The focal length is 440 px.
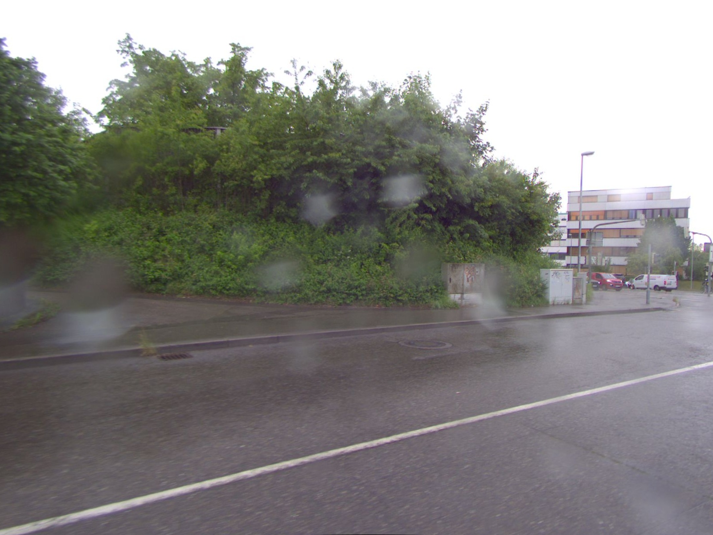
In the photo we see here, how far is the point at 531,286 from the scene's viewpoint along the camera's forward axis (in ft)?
61.6

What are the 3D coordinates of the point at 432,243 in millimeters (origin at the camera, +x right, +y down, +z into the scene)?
(3268, -981, 18599)

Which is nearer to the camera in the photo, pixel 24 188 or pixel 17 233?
pixel 24 188

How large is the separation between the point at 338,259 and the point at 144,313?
677 cm

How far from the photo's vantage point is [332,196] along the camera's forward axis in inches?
692

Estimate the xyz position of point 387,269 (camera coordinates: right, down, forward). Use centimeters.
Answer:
(108, 5, 1540)

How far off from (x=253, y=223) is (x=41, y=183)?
8650 millimetres

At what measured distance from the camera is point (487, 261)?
60.2ft

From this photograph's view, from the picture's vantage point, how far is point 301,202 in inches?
706

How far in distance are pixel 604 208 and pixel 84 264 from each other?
84.4 m

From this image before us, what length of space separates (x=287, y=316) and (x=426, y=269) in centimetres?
525

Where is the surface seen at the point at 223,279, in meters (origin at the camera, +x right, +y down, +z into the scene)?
(-4.21, 0.38, 14.11)

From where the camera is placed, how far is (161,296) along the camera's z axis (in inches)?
505

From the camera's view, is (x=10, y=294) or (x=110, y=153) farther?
(x=110, y=153)

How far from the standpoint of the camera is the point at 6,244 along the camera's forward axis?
9.21 meters

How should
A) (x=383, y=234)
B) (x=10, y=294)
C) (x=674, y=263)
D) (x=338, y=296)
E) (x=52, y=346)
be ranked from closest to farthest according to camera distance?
(x=52, y=346) → (x=10, y=294) → (x=338, y=296) → (x=383, y=234) → (x=674, y=263)

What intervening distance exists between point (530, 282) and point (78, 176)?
16623mm

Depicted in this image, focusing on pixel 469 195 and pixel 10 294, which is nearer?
pixel 10 294

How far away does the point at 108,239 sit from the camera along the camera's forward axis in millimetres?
15442

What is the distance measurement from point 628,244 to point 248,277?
81.4 metres

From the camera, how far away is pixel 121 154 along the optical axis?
18.6 m

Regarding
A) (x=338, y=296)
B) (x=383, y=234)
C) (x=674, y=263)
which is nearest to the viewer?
(x=338, y=296)

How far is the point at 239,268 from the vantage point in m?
14.4
